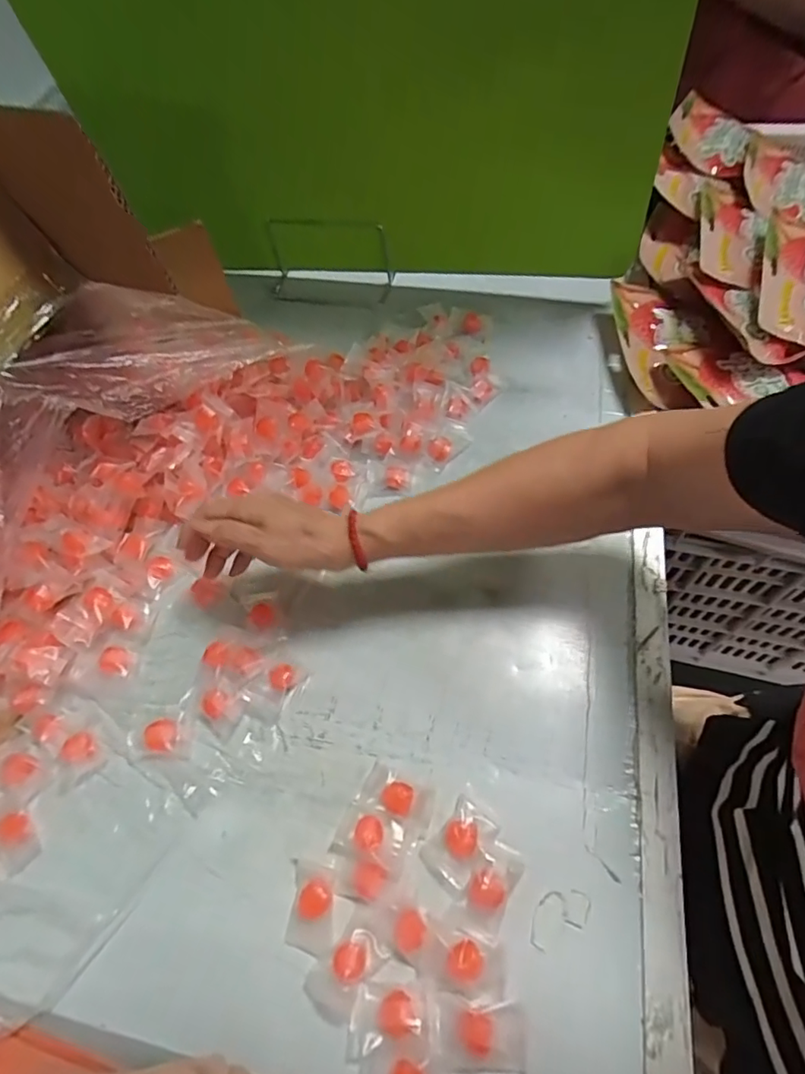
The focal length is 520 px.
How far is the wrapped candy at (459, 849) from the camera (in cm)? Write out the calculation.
Edges: (484, 813), (435, 877)
Real size: about 5.3 cm
Size in the image = sqrt((484 - 435)^2 + (877 - 813)^2) = 81 px
Depth = focal length * real size / size in the image = 520 * 5.3 / 81 = 34.0 cm
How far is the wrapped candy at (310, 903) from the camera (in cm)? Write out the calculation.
Edges: (318, 864), (306, 952)
Real size: about 5.7 cm
Size in the image = sqrt((318 - 306)^2 + (952 - 864)^2) = 89 px
Depth = focal length * real size / size in the image = 520 * 5.7 / 89 = 33.3 cm
